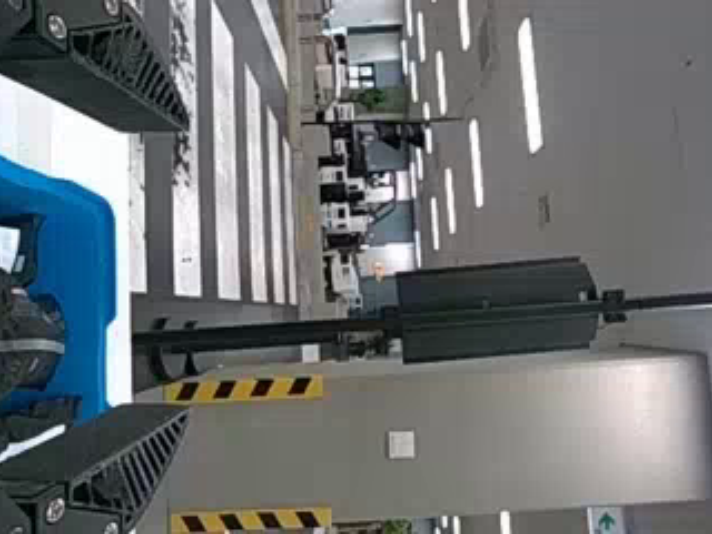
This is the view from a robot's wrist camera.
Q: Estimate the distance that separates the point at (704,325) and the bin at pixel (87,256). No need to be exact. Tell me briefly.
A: I get 9 feet.
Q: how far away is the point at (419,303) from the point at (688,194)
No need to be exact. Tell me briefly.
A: Close to 6 feet.
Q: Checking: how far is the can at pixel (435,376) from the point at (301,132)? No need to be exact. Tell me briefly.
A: I can't spot any can.
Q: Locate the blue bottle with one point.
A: I don't see a blue bottle.
